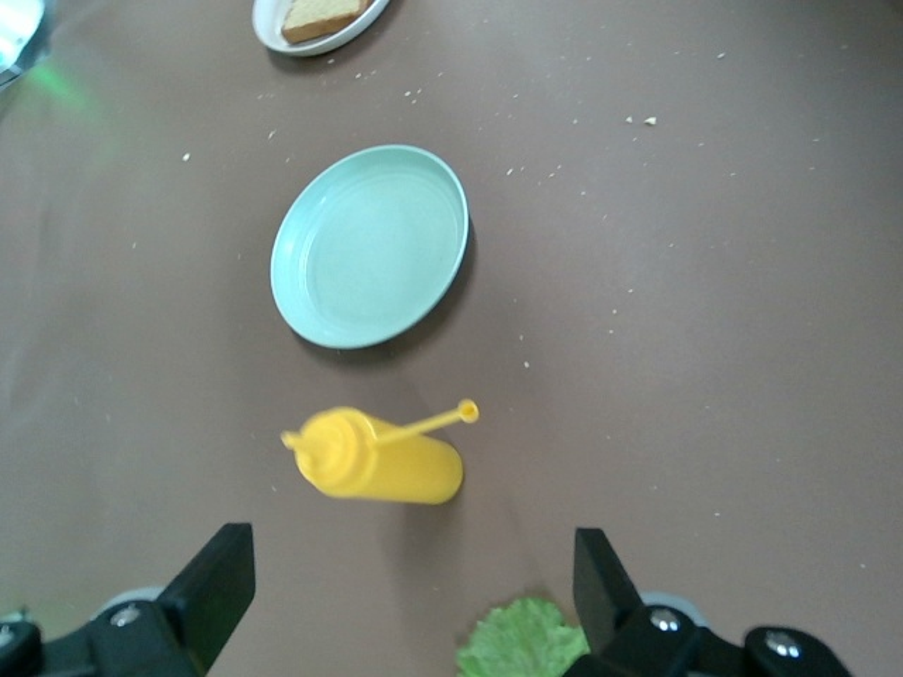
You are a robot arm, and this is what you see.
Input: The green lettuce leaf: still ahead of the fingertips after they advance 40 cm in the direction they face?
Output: No
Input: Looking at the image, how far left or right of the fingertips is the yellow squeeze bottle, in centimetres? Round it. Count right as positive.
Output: -4
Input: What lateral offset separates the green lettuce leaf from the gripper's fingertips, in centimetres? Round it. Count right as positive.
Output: +6
